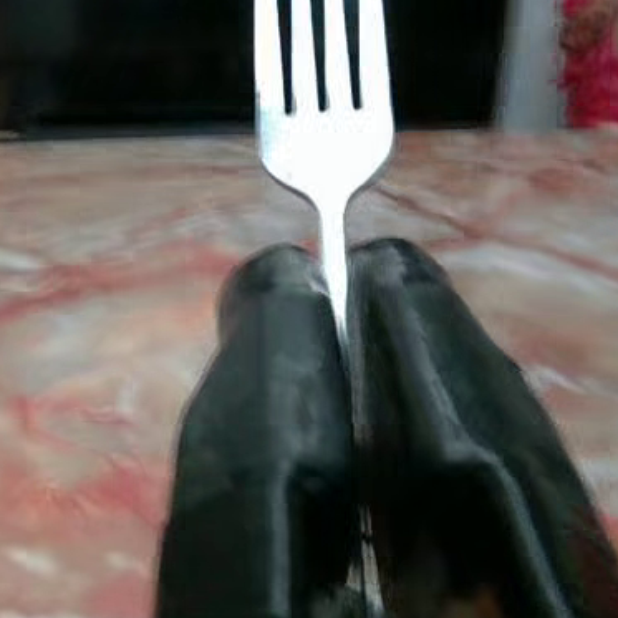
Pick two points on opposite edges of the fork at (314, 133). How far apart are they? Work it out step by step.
Physical size ≈ 2.3 cm
Edge pixels: (259, 138), (393, 127)
Size in pixels = √((393 - 259)² + (138 - 127)²) = 134 px
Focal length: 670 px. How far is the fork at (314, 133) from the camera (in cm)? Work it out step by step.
Distance = focal length · physical size / size in pixels = 670 · 2.3 / 134 = 11.5 cm
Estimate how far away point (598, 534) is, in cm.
6.7
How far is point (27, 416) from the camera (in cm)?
33.2
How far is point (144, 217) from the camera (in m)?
0.589
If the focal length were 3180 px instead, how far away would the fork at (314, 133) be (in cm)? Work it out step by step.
Distance = focal length · physical size / size in pixels = 3180 · 2.3 / 134 = 54.6 cm
